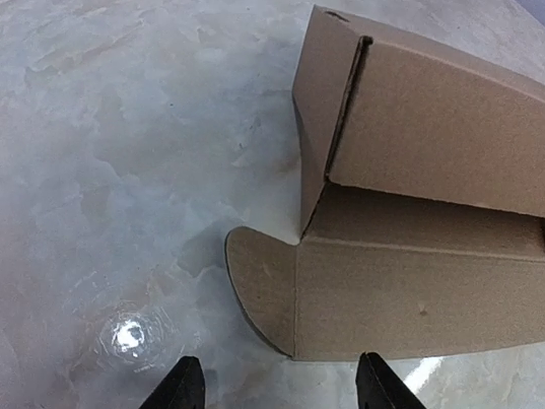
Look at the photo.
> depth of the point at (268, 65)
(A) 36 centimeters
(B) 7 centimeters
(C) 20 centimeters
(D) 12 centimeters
C
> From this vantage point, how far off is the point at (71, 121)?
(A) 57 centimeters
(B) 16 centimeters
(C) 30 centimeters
B
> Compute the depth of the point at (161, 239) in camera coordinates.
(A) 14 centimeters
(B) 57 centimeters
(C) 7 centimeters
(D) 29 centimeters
A
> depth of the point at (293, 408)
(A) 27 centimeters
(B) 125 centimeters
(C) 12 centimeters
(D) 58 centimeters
C
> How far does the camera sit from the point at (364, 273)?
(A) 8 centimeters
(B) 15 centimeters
B
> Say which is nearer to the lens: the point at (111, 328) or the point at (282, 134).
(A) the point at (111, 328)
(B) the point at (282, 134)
A
